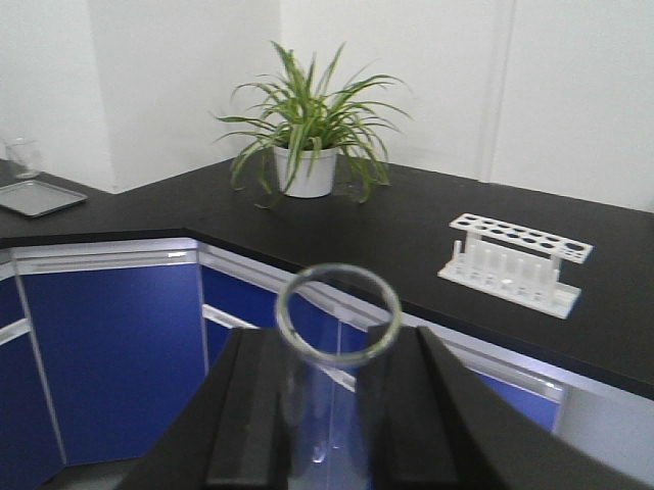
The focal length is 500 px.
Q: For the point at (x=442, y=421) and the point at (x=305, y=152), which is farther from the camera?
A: point at (x=305, y=152)
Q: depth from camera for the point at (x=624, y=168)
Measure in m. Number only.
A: 1.26
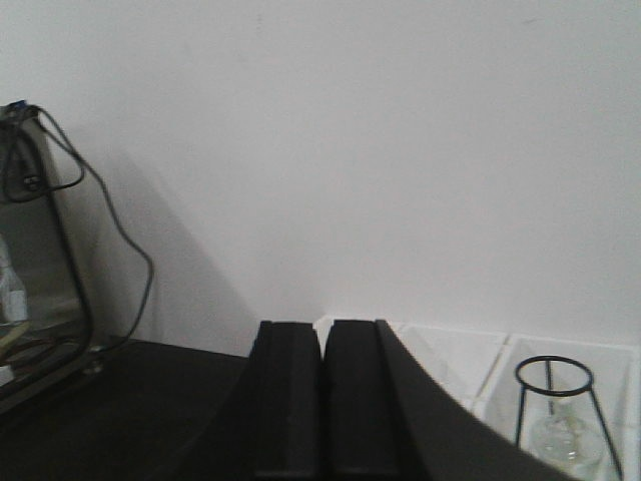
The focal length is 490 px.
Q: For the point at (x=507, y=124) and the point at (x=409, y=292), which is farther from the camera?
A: point at (x=409, y=292)
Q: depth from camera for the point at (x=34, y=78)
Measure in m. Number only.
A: 1.15
